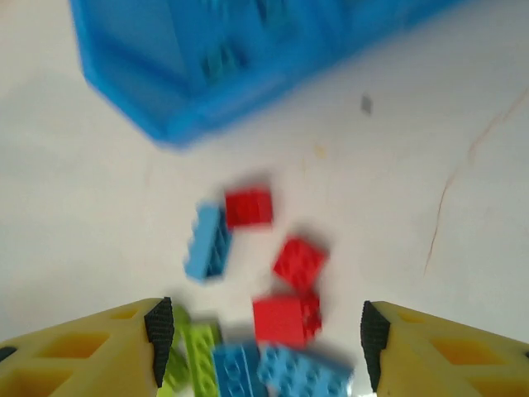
Swiping the lime green lego at 201,337 toward the gripper: right or left, from the camera's view? right
If your eyes travel down the frame, which of the blue brick at 235,361 or the light blue lego at 210,246 is the final one they meet? the blue brick
